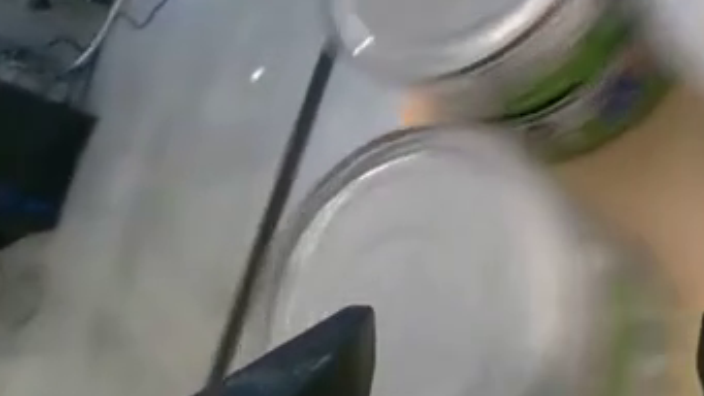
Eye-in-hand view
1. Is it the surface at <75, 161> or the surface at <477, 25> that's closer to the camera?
surface at <477, 25>
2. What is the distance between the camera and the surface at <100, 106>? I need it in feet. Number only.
8.1
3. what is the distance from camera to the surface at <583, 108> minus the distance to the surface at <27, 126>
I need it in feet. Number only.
-7.4
